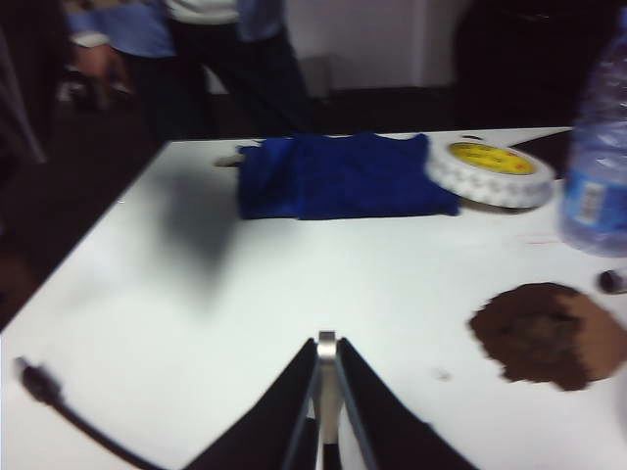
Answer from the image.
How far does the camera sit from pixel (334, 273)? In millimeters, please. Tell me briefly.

About 343 mm from the camera.

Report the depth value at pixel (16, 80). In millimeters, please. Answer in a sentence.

The depth is 219 mm.

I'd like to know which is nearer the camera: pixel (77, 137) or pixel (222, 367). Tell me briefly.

Pixel (222, 367), I think.

